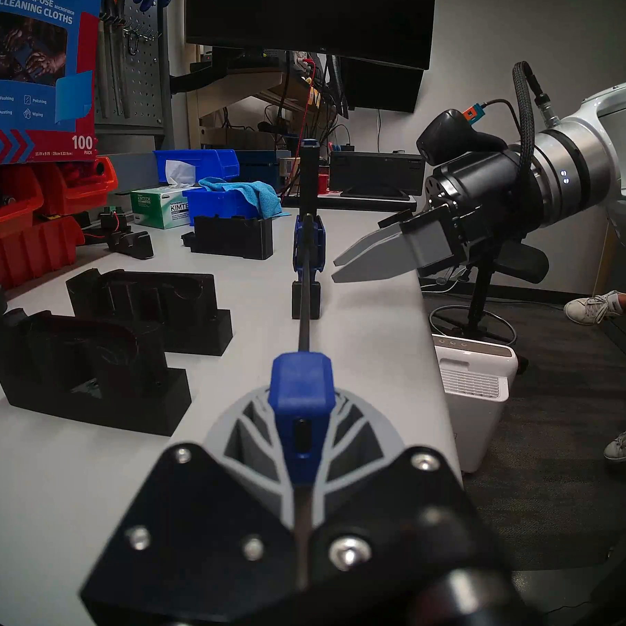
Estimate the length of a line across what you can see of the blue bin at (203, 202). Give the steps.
Real size ≈ 12.4 cm
Edge pixels: (188, 207), (246, 200)
Size in pixels = √((246 - 188)² + (207 - 200)²) = 58 px
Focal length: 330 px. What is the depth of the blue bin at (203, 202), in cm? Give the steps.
Depth = focal length · real size / size in pixels = 330 · 12.4 / 58 = 70.6 cm
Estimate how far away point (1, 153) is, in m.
0.283
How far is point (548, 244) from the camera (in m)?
2.332
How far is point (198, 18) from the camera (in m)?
0.596
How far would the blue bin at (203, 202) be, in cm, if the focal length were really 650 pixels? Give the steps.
Depth = focal length · real size / size in pixels = 650 · 12.4 / 58 = 139.0 cm
